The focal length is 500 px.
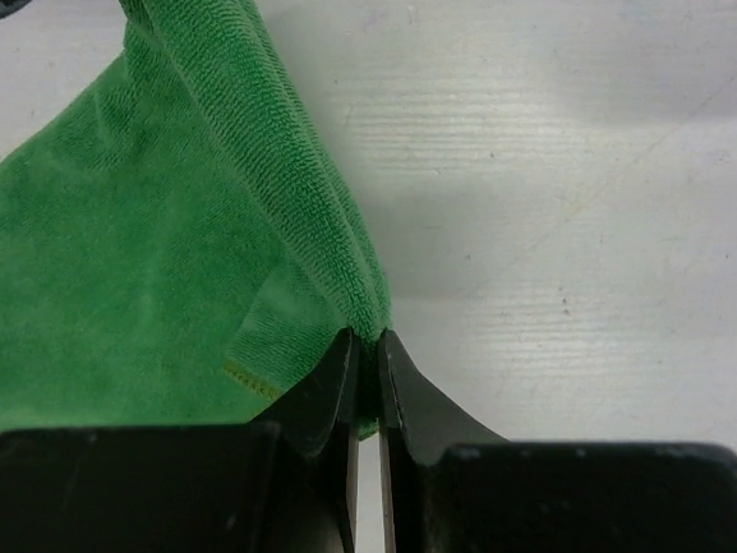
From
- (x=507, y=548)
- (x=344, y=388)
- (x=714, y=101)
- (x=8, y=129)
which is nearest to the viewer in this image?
(x=507, y=548)

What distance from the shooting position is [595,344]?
0.213 meters

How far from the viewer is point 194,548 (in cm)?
2.9

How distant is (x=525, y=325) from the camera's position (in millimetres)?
214

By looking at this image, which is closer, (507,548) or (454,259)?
(507,548)

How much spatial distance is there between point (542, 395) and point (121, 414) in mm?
187

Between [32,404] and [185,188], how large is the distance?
0.416 feet

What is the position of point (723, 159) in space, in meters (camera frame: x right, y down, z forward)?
(0.140, -0.046, 0.194)

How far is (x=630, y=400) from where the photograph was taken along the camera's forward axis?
0.216 metres

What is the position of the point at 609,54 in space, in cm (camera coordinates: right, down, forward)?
(9.3, -8.6, 19.2)

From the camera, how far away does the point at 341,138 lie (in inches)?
8.18

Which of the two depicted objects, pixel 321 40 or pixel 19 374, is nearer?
pixel 321 40

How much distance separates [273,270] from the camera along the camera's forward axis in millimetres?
187

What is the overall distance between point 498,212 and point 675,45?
0.090m

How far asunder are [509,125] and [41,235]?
200mm

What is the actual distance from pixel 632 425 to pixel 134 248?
8.98 inches

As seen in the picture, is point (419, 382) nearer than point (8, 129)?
Yes

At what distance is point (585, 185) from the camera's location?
0.661ft

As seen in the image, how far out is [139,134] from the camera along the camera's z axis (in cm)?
19.3

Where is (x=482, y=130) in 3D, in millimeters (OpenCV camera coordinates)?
(46, -58, 202)

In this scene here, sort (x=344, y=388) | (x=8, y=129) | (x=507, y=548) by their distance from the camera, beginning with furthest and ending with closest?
(x=8, y=129), (x=344, y=388), (x=507, y=548)

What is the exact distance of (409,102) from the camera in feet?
0.664

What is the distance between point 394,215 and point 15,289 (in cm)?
16.9
